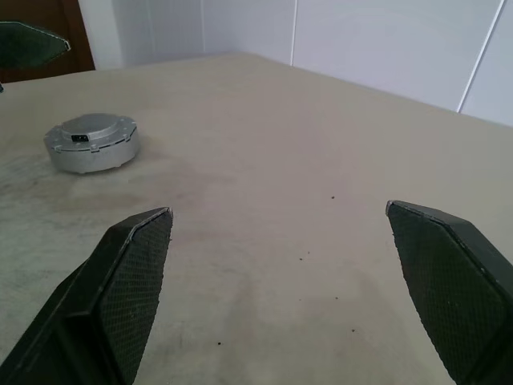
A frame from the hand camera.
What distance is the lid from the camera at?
around 0.322 m
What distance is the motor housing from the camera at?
around 0.313 m
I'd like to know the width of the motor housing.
around 0.088 m
